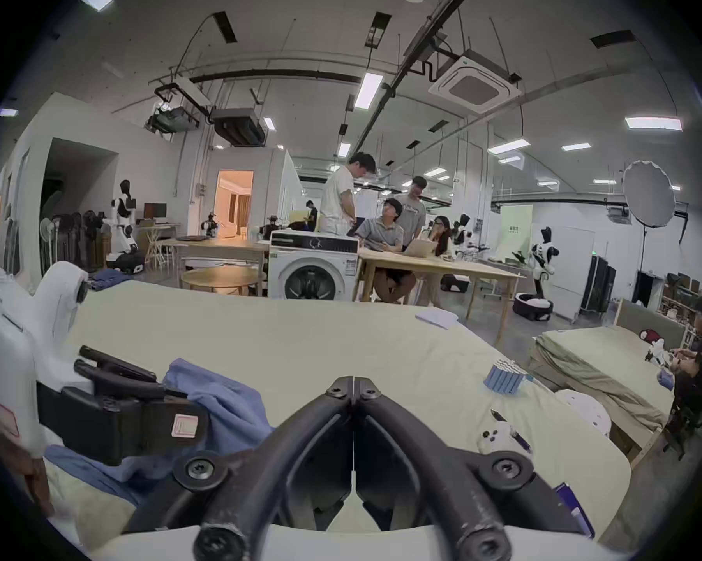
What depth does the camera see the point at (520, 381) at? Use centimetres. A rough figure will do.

About 44 centimetres from the camera.

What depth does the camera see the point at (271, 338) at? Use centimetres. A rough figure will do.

About 61 centimetres from the camera.

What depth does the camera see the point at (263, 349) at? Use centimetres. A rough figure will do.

About 54 centimetres from the camera.

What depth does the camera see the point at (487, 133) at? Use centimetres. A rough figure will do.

About 506 centimetres from the camera.

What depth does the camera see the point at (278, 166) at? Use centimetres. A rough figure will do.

About 548 centimetres from the camera.

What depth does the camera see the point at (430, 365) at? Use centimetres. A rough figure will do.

About 56 centimetres from the camera.

